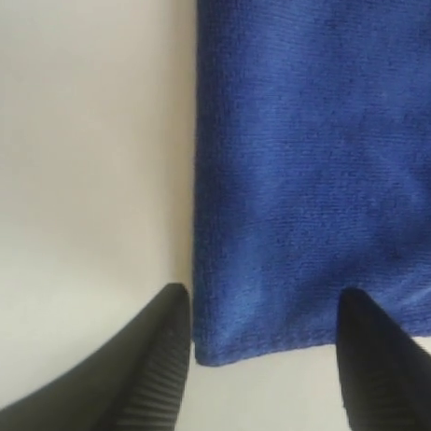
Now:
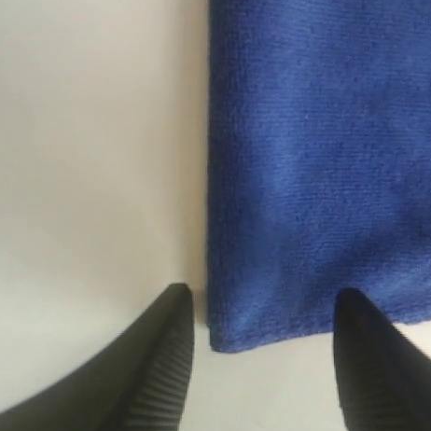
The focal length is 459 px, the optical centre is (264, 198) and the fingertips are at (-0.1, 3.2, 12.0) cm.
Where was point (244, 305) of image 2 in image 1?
[227, 322]
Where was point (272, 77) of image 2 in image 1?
[254, 112]
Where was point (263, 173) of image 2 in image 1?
[246, 199]
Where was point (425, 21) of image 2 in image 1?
[399, 59]
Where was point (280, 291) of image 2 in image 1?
[262, 308]
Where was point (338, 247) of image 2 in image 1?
[317, 267]
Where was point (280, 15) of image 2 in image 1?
[261, 56]
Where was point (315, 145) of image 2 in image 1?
[295, 173]
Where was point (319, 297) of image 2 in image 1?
[299, 314]
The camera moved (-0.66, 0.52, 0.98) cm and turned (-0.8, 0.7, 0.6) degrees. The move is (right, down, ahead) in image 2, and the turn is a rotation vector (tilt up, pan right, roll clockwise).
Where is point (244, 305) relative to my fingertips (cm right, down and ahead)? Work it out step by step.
Match in image 1: (227, 322)
Lens distortion: small
Without the rotation = (227, 322) rotated by (0.8, -0.7, -0.6) degrees = (223, 316)
Parallax in x = 223 - 244 = -21 px
Pixels from centre = 223 - 264 = -41 px
Depth = (focal length · move right - pixels from centre · move ahead) / parallax = (459 · (-0.66) - (-41) · 0.98) / (-21) = (-302.94 - (-40.18)) / (-21) = -262.76 / (-21) = 12.5 cm
Right of the camera = (x - centre x) · depth / focal length = (244 - 264) · 12.5 / 459 = -0.5 cm
Down from the camera = (y - centre y) · depth / focal length = (305 - 198) · 12.5 / 459 = 2.9 cm
From the fingertips = (right, down, depth) - fingertips = (-0.5, 2.9, 12.5) - (-0.1, 3.2, 12.0) = (-0.4, -0.3, 0.5) cm
Between the fingers? maybe
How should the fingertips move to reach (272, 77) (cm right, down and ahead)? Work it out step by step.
Match in image 1: (254, 112)
Lens distortion: small
Without the rotation = (254, 112) rotated by (0.8, -0.7, -0.6) degrees = (247, 105)
Parallax in y = 105 - 77 = 28 px
Pixels from centre = 105 - 198 = -93 px
Depth = (focal length · move down - pixels from centre · move ahead) / parallax = (459 · 0.52 - (-93) · 0.98) / 28 = (238.68 - (-91.14)) / 28 = 329.82 / 28 = 11.8 cm
Right of the camera = (x - centre x) · depth / focal length = (272 - 264) · 11.8 / 459 = 0.2 cm
Down from the camera = (y - centre y) · depth / focal length = (77 - 198) · 11.8 / 459 = -3.1 cm
From the fingertips = (right, down, depth) - fingertips = (0.2, -3.1, 11.8) - (-0.1, 3.2, 12.0) = (0.3, -6.3, -0.2) cm
Between the fingers? no
